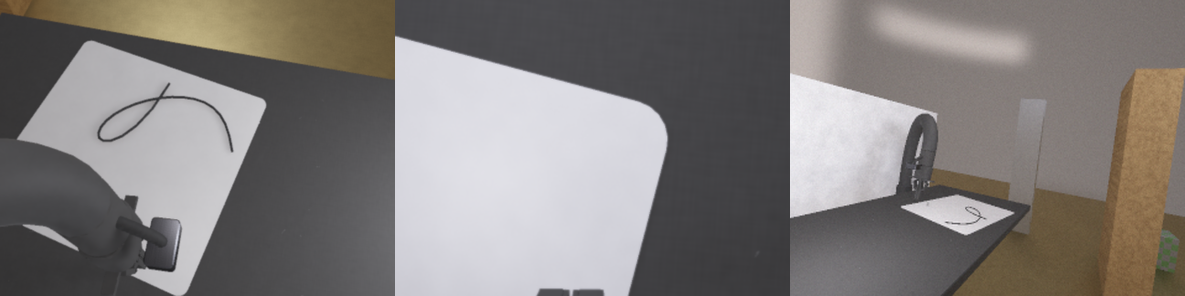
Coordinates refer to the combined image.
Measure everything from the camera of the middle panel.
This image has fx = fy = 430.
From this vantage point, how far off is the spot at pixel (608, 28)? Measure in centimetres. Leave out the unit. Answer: 16.6
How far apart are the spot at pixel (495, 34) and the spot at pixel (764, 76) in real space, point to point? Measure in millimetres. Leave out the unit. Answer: 104
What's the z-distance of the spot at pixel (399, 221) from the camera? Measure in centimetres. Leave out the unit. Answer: 16.3
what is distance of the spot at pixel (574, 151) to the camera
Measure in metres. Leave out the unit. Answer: 0.164
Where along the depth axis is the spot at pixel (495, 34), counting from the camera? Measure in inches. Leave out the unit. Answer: 6.5
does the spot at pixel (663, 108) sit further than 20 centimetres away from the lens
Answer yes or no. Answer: No
